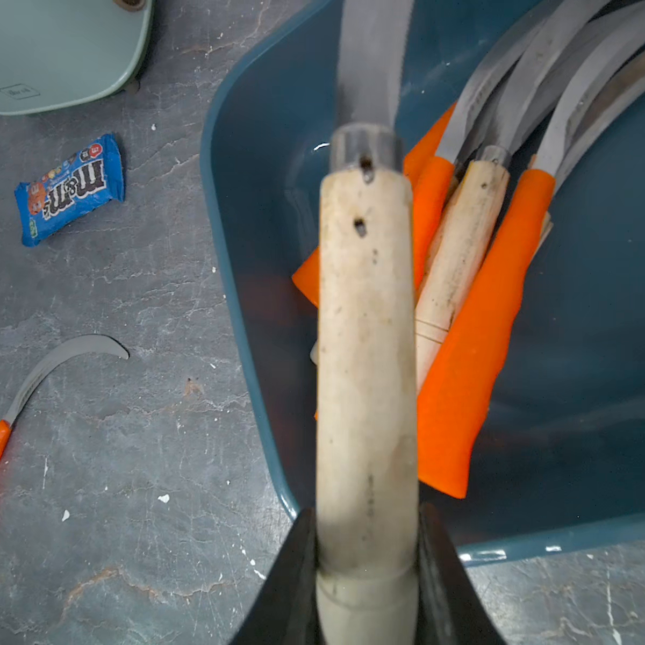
If someone behind the camera can't find the curved grey metal blade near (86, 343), should I say check to the right or left of the orange-handled sickle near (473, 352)?
A. left
B. right
A
Placing cropped thumbnails of the orange-handled sickle and the curved grey metal blade side by side in their original left-to-right order, which would be at the right end, the orange-handled sickle or the curved grey metal blade?
A. the curved grey metal blade
B. the orange-handled sickle
B
Would `dist(the orange-handled sickle) < dist(the curved grey metal blade)` evaluate to true, with dist measured from the camera?
A. no
B. yes
B
